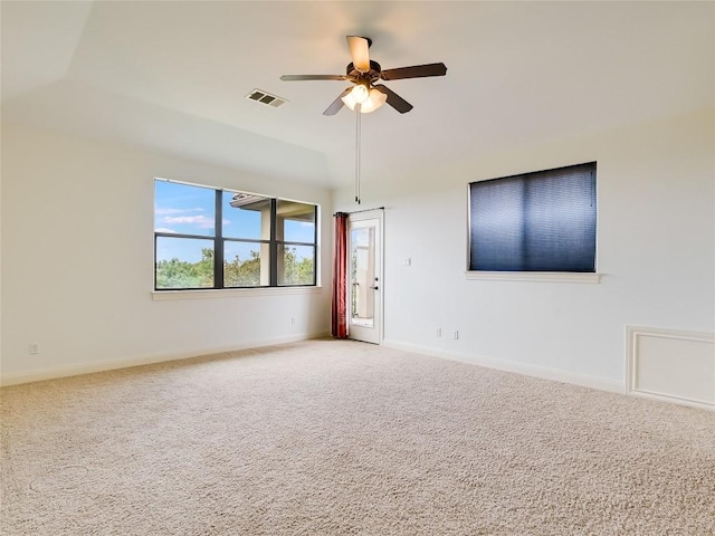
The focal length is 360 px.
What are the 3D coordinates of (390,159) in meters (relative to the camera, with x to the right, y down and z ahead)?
(0.49, -1.62, 5.39)

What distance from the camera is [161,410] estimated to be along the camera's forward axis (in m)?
3.16

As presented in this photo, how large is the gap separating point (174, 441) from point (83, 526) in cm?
86

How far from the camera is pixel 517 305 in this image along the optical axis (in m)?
4.50

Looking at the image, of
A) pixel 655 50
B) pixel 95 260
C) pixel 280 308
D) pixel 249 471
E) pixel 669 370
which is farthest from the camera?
pixel 280 308

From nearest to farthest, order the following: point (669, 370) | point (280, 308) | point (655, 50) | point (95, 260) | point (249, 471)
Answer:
point (249, 471) → point (655, 50) → point (669, 370) → point (95, 260) → point (280, 308)

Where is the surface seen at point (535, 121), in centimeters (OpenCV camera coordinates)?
(196, -162, 400)

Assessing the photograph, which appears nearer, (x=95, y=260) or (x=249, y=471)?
(x=249, y=471)

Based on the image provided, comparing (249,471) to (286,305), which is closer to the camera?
(249,471)

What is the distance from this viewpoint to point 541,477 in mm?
2182

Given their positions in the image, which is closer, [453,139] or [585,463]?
[585,463]

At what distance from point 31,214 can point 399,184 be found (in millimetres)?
4617

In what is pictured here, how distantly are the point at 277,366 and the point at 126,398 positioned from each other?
1639 millimetres

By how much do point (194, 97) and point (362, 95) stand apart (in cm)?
205

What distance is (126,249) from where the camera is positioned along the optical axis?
453cm

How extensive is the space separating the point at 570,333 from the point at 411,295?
2177 mm

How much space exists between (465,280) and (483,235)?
662 millimetres

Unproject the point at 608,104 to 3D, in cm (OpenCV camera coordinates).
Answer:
(247, -161, 357)

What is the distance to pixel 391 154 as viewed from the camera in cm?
527

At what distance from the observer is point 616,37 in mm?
2826

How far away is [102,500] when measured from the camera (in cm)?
193

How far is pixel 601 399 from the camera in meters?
3.55

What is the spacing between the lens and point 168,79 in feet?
11.4
